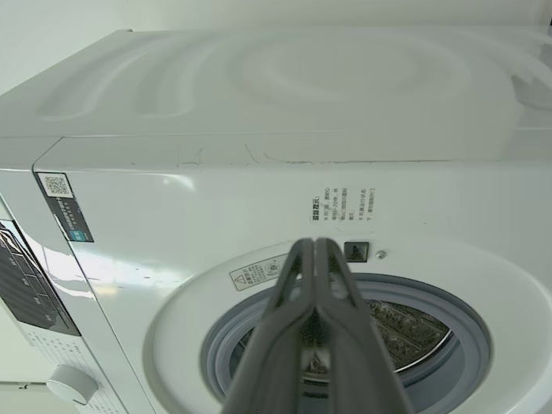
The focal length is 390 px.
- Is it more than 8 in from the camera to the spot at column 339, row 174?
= Yes.
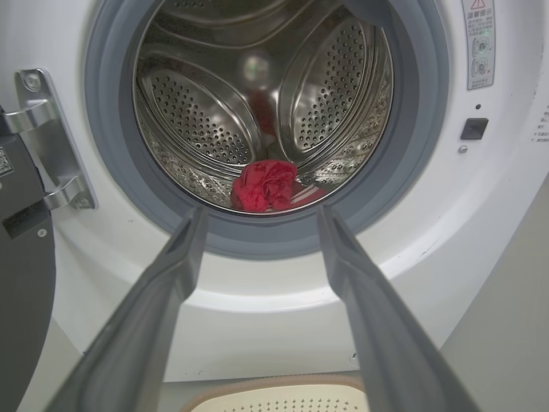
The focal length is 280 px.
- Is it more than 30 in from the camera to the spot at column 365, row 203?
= No.
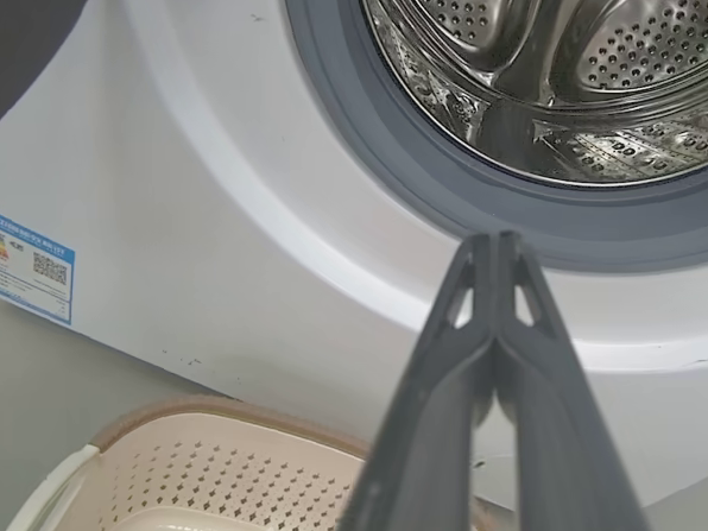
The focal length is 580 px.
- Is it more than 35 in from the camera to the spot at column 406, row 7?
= No.
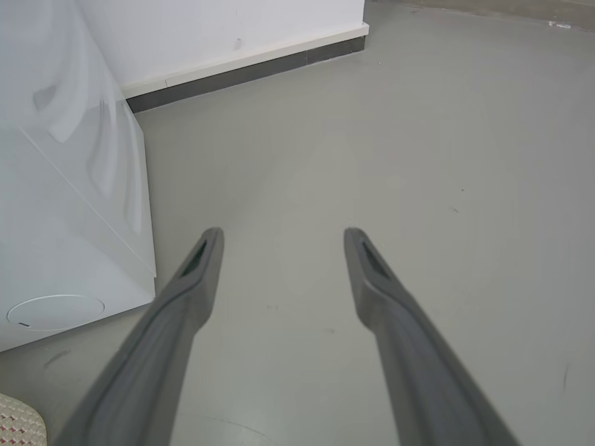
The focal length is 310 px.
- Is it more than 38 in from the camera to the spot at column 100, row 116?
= No.
